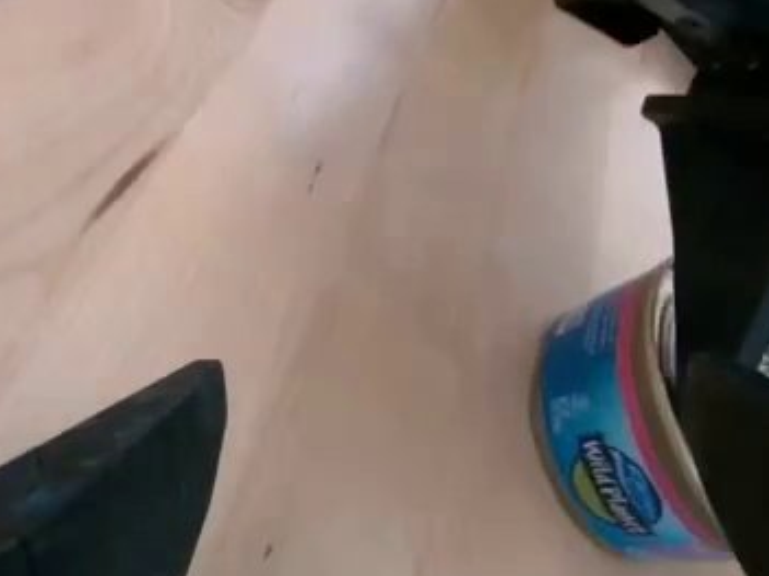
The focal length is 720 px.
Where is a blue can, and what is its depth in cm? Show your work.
Pixel: (607, 430)
Opposite edges: (593, 301), (646, 559)
Size in pixels = sqrt((646 - 593)^2 + (559 - 301)^2) = 263 px
Physical size ≈ 7.0 cm
Distance from the camera = focal length * physical size / size in pixels = 720 * 7.0 / 263 = 19.2 cm
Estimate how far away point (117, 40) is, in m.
0.160
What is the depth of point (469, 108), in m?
0.238
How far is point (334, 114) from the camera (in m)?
0.196
